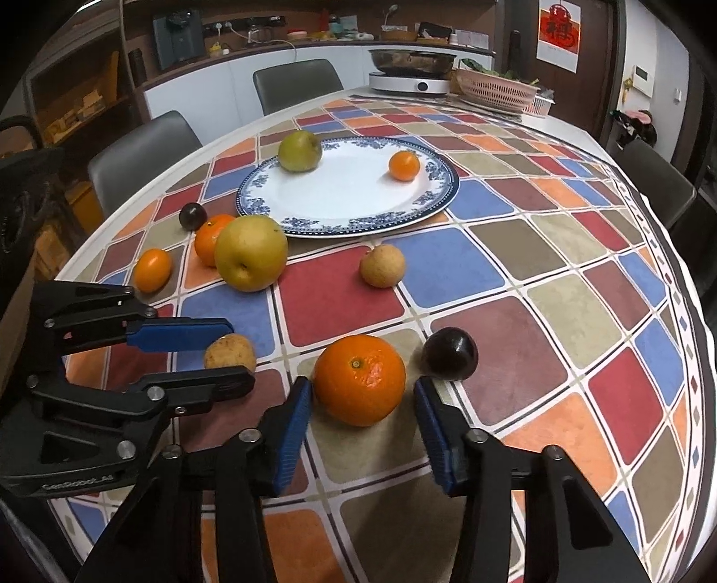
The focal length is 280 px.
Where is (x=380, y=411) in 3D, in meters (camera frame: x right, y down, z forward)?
(0.007, 0.040, 0.103)

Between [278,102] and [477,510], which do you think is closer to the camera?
[477,510]

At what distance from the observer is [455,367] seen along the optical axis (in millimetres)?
117

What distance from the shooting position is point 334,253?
0.191m

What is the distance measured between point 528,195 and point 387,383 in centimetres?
26.8

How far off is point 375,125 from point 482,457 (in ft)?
1.559

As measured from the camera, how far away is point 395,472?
10.6 cm

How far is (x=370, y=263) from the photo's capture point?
0.157 m

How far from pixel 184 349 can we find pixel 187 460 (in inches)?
3.11

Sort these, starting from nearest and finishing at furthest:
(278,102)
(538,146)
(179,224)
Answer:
1. (179,224)
2. (538,146)
3. (278,102)

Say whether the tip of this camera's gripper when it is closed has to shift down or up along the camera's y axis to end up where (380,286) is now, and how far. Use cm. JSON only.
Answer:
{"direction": "up", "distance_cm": 5.0}

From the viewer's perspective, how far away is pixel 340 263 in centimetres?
18.4

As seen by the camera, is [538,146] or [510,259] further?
[538,146]

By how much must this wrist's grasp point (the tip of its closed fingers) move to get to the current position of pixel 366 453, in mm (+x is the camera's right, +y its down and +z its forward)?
(0, 28, -17)

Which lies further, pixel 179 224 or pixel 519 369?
pixel 179 224

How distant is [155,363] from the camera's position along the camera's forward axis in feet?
0.463

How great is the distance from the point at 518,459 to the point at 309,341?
117mm

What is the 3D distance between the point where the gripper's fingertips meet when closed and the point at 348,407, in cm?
2.9

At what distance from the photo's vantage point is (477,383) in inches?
5.10

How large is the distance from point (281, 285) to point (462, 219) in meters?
0.154

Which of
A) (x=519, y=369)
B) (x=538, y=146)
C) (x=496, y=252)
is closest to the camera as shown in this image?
(x=519, y=369)

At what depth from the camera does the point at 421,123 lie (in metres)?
0.395

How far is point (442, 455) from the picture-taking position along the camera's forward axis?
0.073m

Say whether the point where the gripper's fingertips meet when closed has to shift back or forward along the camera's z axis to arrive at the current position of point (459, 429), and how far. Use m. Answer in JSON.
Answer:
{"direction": "back", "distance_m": 0.048}

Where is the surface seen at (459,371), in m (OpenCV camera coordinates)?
(0.044, 0.028, 0.118)

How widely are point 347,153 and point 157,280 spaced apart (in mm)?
249

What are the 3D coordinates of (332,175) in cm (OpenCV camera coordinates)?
(-3.1, -13.9, 26.2)
